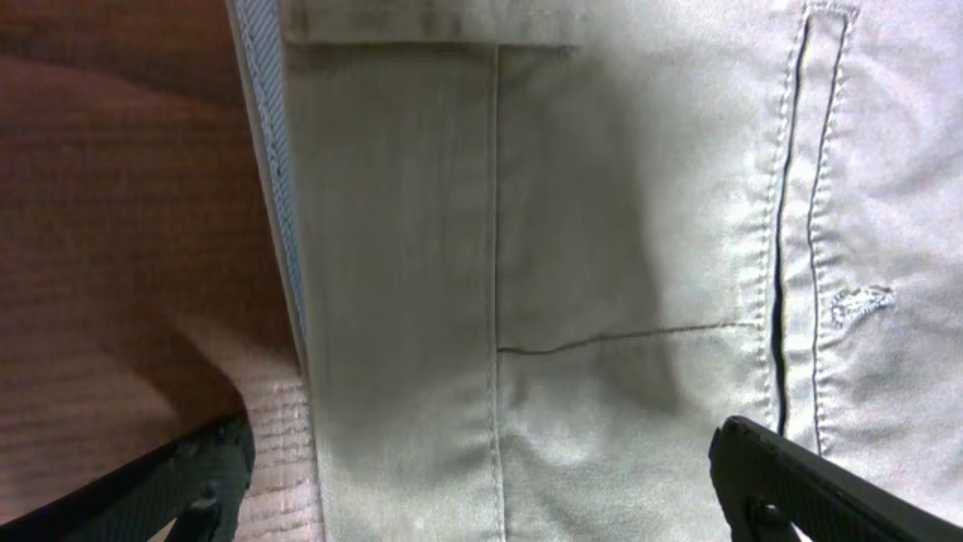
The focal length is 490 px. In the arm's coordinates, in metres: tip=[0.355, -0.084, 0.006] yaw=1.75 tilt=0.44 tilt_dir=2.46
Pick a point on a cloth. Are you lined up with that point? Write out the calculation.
Cloth: pixel (626, 190)
Going straight down, the gripper lands at: (458, 413)
Offset right in the image ≈ 0.041 m
Offset up in the image ≈ 0.049 m
Image right, in the arm's axes = (cos(yaw), sin(yaw)) = (cos(1.75), sin(1.75)) = (-0.178, 0.984)
Image up, in the arm's axes = (-sin(yaw), cos(yaw)) = (-0.984, -0.178)
Move = offset right × image right + offset up × image up = 0.041 × (-0.178, 0.984) + 0.049 × (-0.984, -0.178) = (-0.056, 0.032) m
New position = tip + move = (0.355, -0.084) + (-0.056, 0.032) = (0.299, -0.052) m
Distance to move = √((-0.056)² + 0.032²) = 0.064 m
Lined up (within 0.02 m)? 0.064 ≥ 0.02, so no
